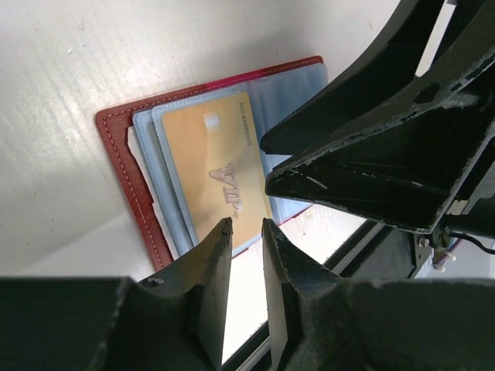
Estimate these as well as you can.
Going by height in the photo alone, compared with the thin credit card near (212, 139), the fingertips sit lower.
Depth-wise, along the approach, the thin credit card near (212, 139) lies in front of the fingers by 4 centimetres.
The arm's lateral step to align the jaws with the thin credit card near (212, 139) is 2 centimetres left.
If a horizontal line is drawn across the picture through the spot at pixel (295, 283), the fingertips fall above it.
